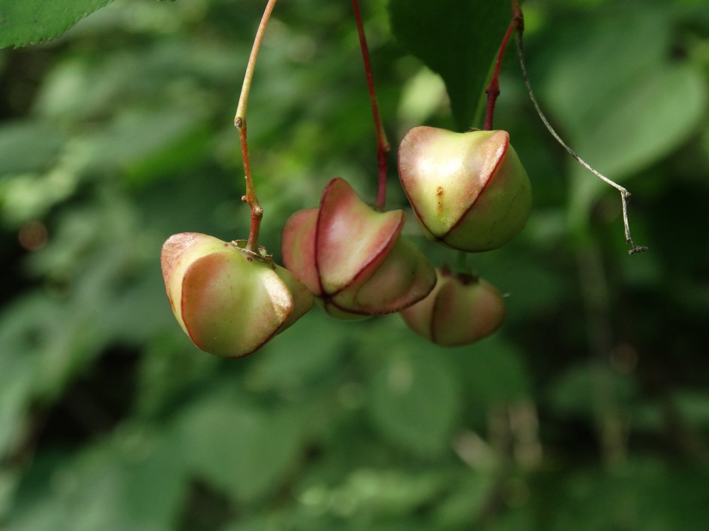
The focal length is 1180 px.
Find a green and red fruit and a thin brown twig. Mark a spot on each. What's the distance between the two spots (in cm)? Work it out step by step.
Green and red fruit: at (354, 256), depth ≈ 10.2 cm
Thin brown twig: at (564, 144), depth ≈ 9.2 cm
Difference in the image plane ≈ 1.9 cm
Depth difference = 10.2 - 9.2 = 1.0 cm
Straight-line distance = √(difference in the image plane² + depth difference²) = √(1.9² + 1.0²) = 2.1 cm
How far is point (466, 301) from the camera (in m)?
0.112
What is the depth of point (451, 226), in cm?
9.6
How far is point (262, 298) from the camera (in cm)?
9.6
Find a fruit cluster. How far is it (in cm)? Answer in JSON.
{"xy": [362, 254], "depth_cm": 10.2}
